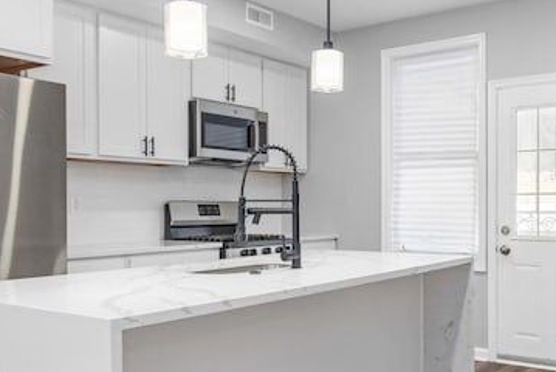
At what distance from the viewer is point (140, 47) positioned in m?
4.11

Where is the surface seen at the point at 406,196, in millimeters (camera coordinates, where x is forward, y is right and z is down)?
(4996, 1058, 84)

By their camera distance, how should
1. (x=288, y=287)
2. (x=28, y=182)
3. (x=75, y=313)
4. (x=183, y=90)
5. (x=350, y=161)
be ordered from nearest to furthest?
(x=75, y=313)
(x=288, y=287)
(x=28, y=182)
(x=183, y=90)
(x=350, y=161)

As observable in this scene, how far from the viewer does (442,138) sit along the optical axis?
4.78m

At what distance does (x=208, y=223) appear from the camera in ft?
15.5

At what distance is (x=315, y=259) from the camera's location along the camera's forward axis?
8.73 ft

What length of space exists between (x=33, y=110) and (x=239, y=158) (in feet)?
6.00

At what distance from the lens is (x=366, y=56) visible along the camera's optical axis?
17.1 feet

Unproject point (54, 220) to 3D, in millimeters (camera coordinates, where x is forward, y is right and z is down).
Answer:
(3125, -1083, 173)

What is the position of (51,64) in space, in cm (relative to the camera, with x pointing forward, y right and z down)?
(360, -125, -68)

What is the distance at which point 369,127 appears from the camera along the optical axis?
5.16 meters

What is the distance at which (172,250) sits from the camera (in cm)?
396

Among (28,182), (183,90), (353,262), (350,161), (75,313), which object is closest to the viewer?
(75,313)

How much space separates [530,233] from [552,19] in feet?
4.95

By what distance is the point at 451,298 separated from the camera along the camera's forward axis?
282 centimetres

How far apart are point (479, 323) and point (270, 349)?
2880mm

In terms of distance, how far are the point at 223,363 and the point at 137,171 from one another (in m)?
2.70

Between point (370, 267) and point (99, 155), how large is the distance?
2144 mm

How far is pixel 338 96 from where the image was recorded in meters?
5.35

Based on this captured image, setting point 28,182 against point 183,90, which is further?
point 183,90

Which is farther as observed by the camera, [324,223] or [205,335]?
[324,223]

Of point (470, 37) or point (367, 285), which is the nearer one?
point (367, 285)

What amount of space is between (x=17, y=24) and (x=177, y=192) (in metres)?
1.75
